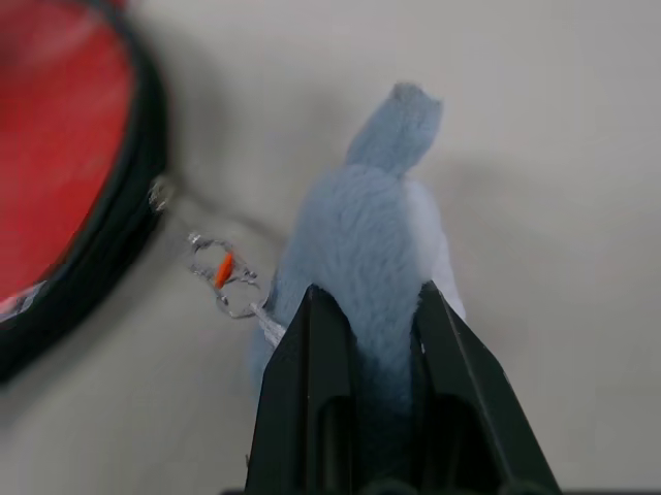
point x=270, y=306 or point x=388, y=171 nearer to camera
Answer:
point x=388, y=171
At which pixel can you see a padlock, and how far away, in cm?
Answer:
not in frame
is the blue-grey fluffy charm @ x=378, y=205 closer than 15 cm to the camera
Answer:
yes
